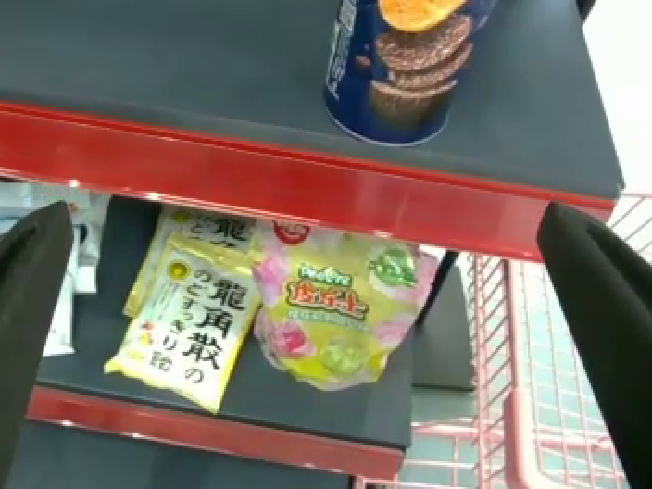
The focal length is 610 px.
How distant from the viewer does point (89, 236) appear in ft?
2.321

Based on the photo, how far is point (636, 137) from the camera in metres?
2.024

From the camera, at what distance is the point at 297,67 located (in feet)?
1.103

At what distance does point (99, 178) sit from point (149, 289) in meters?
0.399

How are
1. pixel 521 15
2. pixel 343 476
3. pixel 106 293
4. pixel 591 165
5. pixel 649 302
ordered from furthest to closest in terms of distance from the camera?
pixel 343 476 → pixel 106 293 → pixel 521 15 → pixel 591 165 → pixel 649 302

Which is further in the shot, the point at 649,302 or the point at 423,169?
the point at 423,169

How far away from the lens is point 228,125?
0.300 meters

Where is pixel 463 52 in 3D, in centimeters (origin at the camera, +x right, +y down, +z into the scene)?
(5.9, -8.3, 27.2)

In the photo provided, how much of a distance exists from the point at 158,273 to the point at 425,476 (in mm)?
667

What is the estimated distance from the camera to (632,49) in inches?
88.44

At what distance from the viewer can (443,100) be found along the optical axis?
29.0 centimetres

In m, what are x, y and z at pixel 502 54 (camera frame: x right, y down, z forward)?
(0.101, -0.110, 0.367)

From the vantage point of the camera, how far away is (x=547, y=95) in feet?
1.148

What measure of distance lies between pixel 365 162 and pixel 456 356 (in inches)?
40.73

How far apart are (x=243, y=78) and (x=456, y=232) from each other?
5.48 inches

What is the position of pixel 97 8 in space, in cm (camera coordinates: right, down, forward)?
(-13.8, -14.2, 34.9)

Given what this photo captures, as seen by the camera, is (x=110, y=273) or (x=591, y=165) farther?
(x=110, y=273)

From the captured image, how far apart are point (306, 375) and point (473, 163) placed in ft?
1.330

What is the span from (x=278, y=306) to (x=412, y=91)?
36.7 cm

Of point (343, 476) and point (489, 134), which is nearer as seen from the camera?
point (489, 134)

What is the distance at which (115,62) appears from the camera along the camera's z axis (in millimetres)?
319

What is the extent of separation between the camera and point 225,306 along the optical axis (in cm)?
68.9

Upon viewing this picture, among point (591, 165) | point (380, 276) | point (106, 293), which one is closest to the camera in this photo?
point (591, 165)
